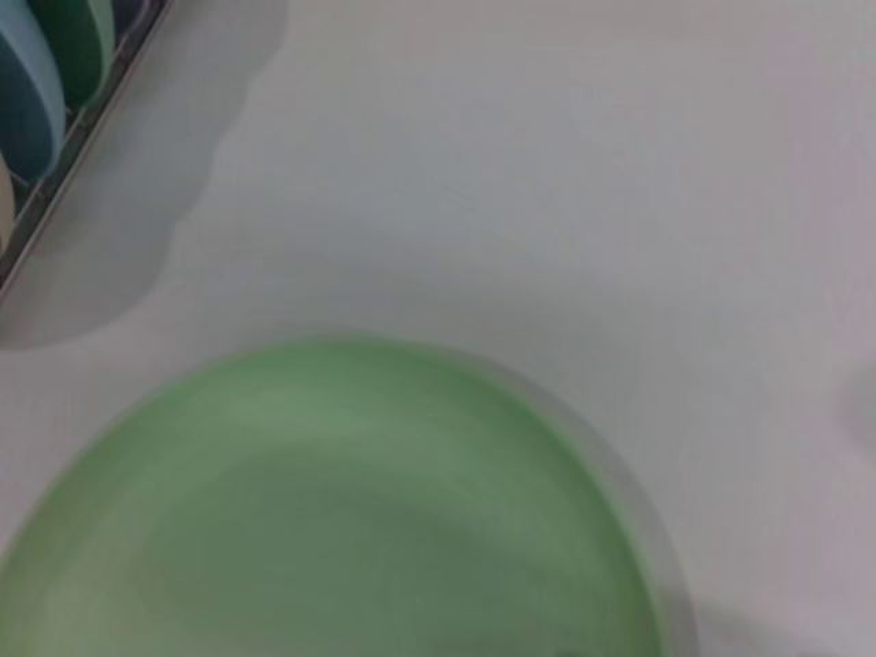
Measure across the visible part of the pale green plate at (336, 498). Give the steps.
True span ≈ 18.6 cm
Opposite edges: (47, 498), (604, 498)
Span in the image = 604 − 47 = 557 px
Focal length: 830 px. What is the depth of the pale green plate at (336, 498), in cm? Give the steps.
Distance = focal length × true span ÷ span in the image = 830 × 18.6 ÷ 557 = 27.7 cm
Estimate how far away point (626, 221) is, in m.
0.287
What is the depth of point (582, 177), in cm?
29.8
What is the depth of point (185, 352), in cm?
30.4
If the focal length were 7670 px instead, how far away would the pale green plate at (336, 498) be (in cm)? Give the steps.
Distance = focal length × true span ÷ span in the image = 7670 × 18.6 ÷ 557 = 256.1 cm
